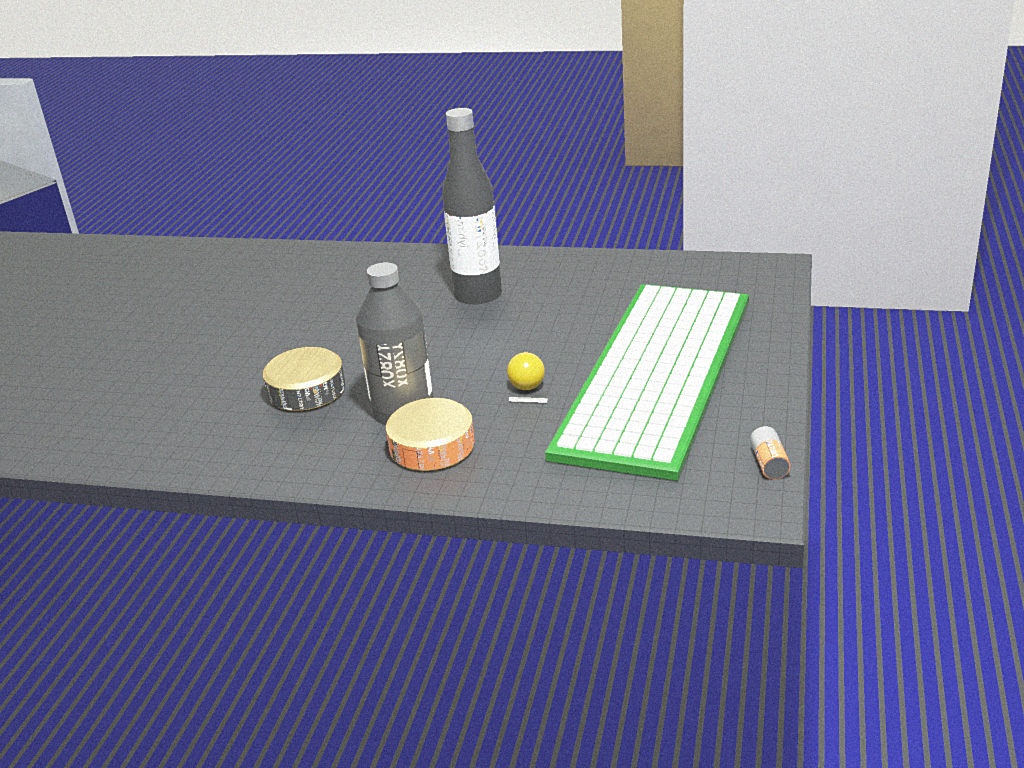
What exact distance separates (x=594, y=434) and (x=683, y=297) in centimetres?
29.5

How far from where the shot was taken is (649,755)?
6.473 ft

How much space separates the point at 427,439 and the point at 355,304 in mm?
379

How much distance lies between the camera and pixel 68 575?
2502 millimetres

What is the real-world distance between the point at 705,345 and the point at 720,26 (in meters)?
1.887

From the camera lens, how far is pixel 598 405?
1.172m

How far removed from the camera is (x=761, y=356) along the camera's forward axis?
1.255 meters

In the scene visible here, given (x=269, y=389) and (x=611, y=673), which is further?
(x=611, y=673)

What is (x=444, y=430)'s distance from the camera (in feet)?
3.666

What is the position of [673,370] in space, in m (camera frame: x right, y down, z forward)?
(0.169, -0.014, 1.212)

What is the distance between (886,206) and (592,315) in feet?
6.397

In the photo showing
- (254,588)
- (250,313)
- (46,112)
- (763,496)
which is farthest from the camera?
(46,112)

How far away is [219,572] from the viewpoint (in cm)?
247.2

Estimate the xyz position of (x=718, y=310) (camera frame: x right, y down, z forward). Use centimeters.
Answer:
(23.5, -8.4, 131.5)

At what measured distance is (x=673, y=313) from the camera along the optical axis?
1.317 m

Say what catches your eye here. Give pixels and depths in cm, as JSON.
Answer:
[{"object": "can", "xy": [304, 379], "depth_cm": 122.0}]

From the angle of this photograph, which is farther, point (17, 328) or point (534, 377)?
point (17, 328)

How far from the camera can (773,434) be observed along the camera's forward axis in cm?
108.7
